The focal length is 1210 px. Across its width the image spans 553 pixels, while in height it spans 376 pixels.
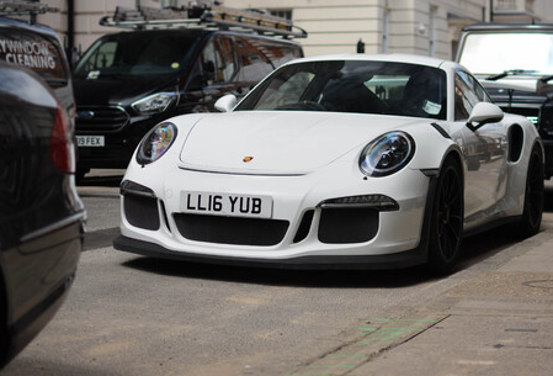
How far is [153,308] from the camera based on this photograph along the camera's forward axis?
6.23m

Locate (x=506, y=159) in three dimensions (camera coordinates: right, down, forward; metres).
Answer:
(1.76, -0.22, 9.23)

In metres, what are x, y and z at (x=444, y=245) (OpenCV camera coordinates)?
(1.04, 0.36, 7.54)

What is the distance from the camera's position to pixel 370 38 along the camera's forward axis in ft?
132

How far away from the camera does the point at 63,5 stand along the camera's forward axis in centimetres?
2615

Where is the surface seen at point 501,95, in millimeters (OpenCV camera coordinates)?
(2321, -951, 12439)

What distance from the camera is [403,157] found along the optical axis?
713 centimetres

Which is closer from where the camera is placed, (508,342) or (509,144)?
(508,342)

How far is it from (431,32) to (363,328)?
3857 cm

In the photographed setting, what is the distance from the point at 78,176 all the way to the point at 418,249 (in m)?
8.02

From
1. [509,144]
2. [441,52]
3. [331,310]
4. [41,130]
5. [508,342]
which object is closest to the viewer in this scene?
[41,130]

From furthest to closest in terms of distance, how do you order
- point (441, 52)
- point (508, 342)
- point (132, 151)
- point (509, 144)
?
point (441, 52) → point (132, 151) → point (509, 144) → point (508, 342)

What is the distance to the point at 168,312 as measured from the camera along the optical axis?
6151mm

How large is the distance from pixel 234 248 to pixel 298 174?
564 millimetres

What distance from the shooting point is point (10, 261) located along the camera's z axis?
350cm

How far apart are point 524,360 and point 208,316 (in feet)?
5.94

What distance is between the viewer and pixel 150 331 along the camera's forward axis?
5.68 meters

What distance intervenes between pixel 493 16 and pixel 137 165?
45.0 meters

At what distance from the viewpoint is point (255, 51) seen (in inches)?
651

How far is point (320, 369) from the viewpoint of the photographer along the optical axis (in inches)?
188

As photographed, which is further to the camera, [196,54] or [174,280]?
[196,54]

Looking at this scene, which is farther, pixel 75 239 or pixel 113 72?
pixel 113 72

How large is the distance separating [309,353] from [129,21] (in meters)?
12.4
